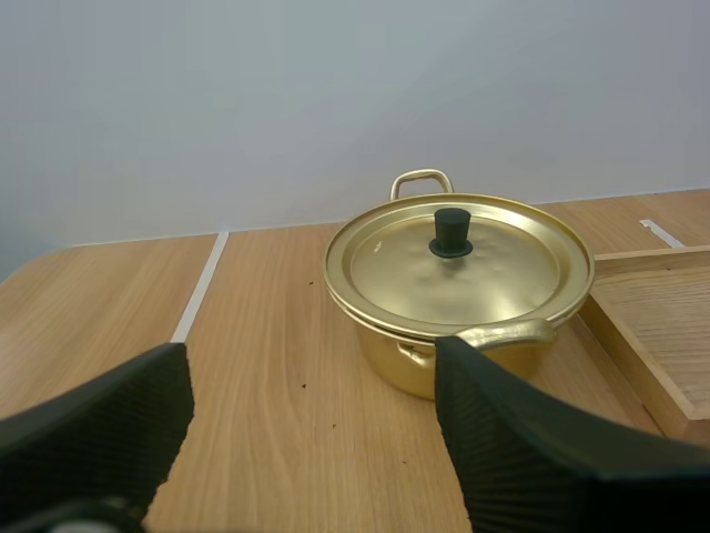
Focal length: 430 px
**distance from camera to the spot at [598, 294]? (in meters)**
0.315 meters

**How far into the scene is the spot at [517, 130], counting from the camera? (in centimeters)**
44.7 centimeters

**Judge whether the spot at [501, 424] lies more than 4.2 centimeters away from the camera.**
Yes

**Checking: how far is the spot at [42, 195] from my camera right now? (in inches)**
18.2 inches

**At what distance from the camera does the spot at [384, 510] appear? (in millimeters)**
219 millimeters

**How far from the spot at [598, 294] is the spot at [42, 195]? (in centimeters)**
54.9 centimeters

